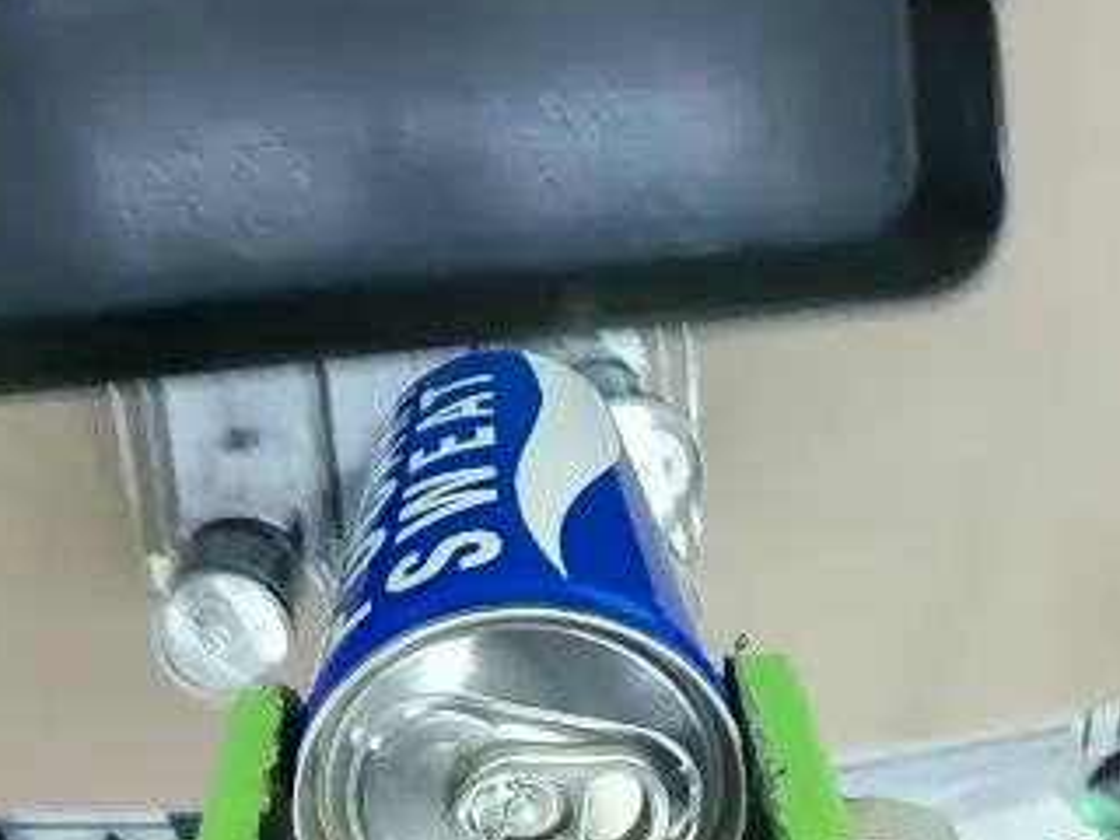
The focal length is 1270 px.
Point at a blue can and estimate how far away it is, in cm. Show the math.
Position in the image: (516, 778)
Edges: (320, 670), (715, 670)
Span in the image = 715 − 320 = 395 px
Physical span ≈ 4.3 cm
Depth = focal length × physical span / span in the image = 1270 × 4.3 / 395 = 13.8 cm
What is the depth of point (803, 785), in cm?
12.0
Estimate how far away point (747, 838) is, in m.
0.128
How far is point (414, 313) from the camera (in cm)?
35.9
